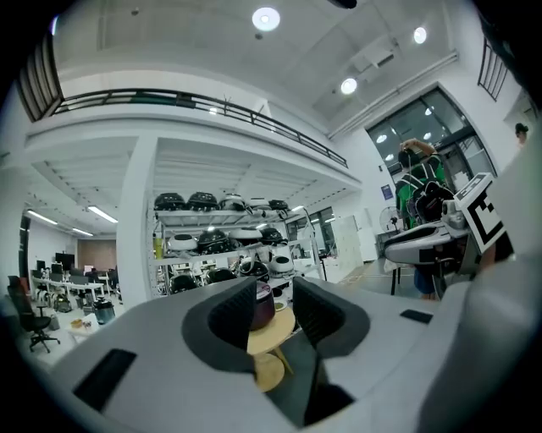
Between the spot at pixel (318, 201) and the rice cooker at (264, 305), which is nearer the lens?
the rice cooker at (264, 305)

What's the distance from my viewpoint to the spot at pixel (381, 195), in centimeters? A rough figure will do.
336cm

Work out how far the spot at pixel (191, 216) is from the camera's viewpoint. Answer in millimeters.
1072mm

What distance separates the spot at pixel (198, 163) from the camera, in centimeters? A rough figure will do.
183cm

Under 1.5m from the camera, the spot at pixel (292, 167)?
no

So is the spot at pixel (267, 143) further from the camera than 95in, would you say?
no

